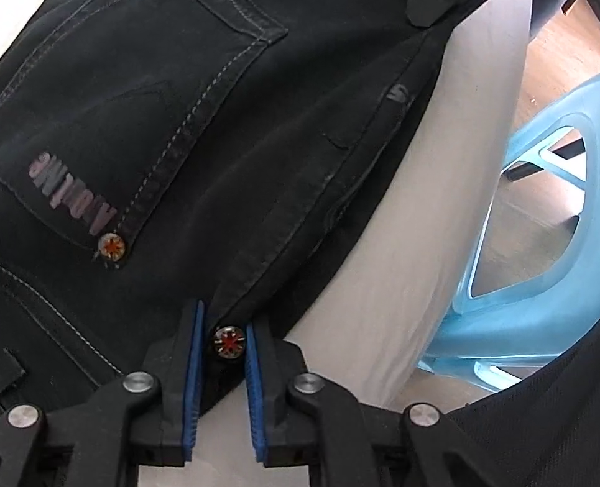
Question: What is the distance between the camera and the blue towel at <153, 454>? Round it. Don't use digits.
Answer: not visible

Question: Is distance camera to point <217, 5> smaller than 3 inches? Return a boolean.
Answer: false

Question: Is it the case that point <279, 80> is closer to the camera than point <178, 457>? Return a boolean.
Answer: false

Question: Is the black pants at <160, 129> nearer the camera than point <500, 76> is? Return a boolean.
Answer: true

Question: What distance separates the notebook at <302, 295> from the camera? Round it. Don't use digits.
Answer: notebook not visible

